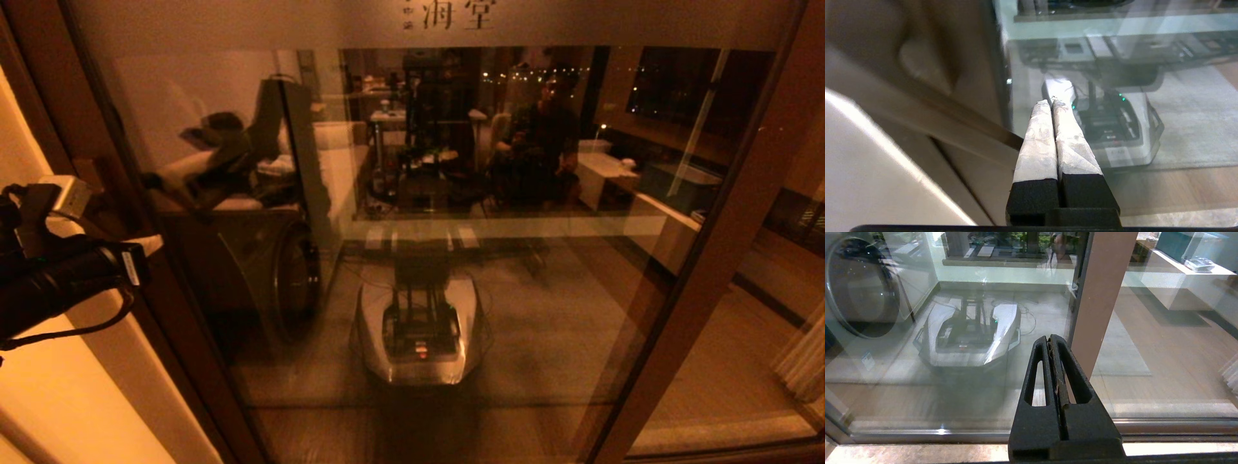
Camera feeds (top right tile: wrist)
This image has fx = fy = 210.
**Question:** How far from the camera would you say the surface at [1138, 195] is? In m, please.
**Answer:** 1.14 m

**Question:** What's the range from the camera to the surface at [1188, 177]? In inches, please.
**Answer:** 46 in

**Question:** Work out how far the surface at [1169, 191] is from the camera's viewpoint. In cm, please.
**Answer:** 115 cm

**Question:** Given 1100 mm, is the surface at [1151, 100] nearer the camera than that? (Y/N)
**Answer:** N

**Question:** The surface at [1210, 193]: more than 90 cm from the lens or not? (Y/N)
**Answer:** Y

